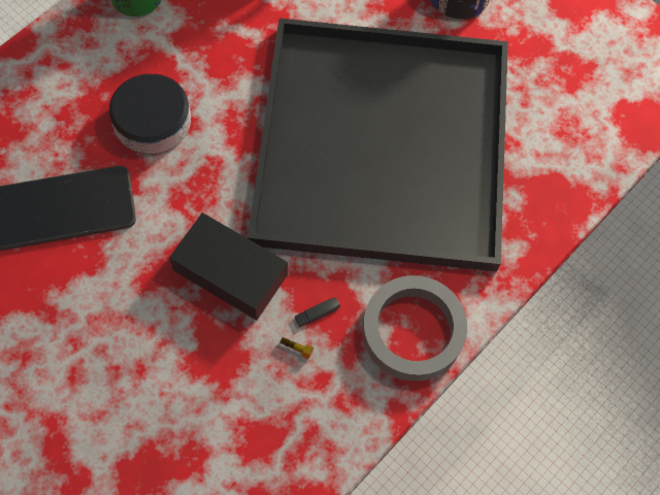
**Question:** If I'm looking through this camera, how far away is the USB stick at (x=317, y=311) in cm? No need to be exact. Number only.
**Answer:** 99

**Question:** How far into the scene is the can at (x=150, y=113), counting from the camera in cm? No need to be exact. Number only.
**Answer:** 104

**Question:** I want the one farther from the camera, point (x=626, y=80) or the bolt at (x=298, y=348).
**Answer:** point (x=626, y=80)

**Question:** how far is the tray at (x=383, y=145) from point (x=340, y=165) in real life
Use cm. No need to be exact. Number only.
**Answer:** 5

**Question:** Determine the distance from the bolt at (x=298, y=348) to the USB stick at (x=317, y=311). Use cm. No need to be exact. Number only.
**Answer:** 4

**Question:** Is the gap between the camera and the tray at (x=383, y=145) smaller than 50 centimeters?
**Answer:** No

**Question:** Point (x=436, y=439) vs point (x=340, y=165): how much deeper into the scene is the first in cm? No need to be exact. Number only.
**Answer:** 63

**Question:** Compute the depth of point (x=127, y=45) in camera coordinates. Use cm. No need to be exact. Number only.
**Answer:** 111

